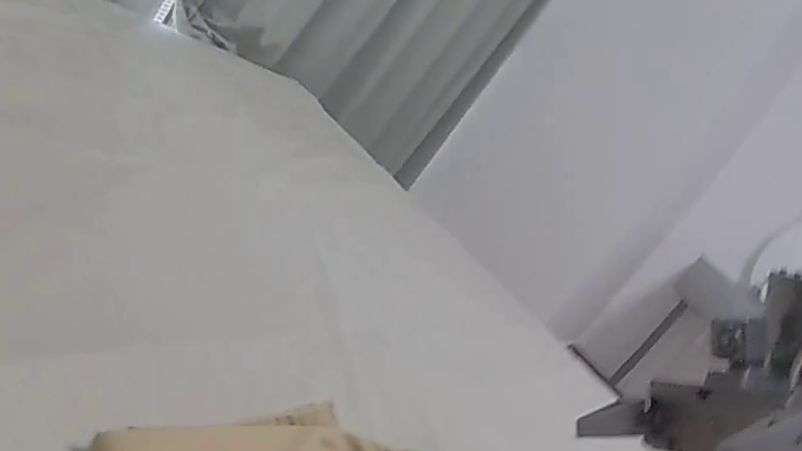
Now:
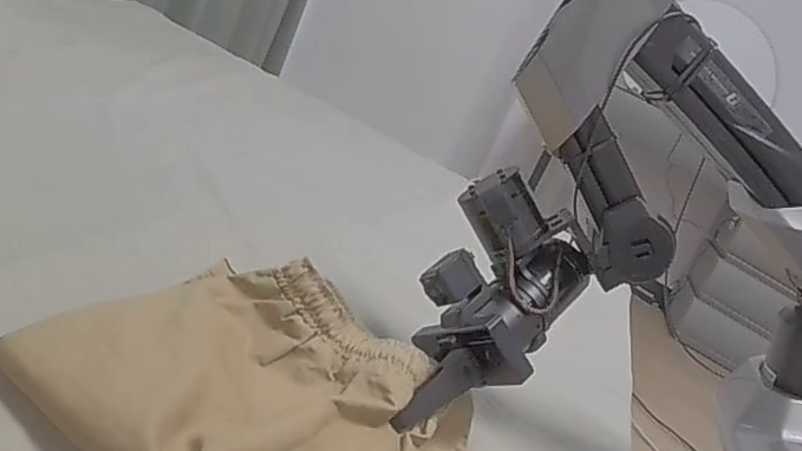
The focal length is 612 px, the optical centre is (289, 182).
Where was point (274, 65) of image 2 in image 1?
[408, 177]
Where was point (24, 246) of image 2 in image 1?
[144, 330]
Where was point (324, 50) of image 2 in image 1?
[462, 176]
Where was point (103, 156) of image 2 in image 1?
[237, 249]
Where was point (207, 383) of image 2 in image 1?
out of view
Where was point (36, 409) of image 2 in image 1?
out of view
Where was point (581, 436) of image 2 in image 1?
out of view
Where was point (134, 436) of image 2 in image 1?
out of view
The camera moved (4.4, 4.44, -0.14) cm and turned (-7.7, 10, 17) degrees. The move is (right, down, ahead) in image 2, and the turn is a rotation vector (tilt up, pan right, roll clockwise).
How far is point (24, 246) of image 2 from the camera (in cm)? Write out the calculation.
Same point in image 1: (144, 330)
Lens distortion: too large to triangulate
Estimated depth ≈ 45.1 cm
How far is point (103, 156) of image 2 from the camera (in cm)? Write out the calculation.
Same point in image 1: (237, 249)
Lens distortion: small
Corrected for the turn = (237, 249) rotated by (7.7, -10, -17) degrees = (139, 197)
Parallax in y = 197 − 156 = 41 px
Pixels from centre = 197 − 182 = 15 px
Depth = (focal length × move down − pixels from centre × move ahead) / parallax = (612 × 4.44 − 15 × (-0.14)) / 41 = (2717.28 − (-2.1)) / 41 = 2719.38 / 41 = 66.3 cm
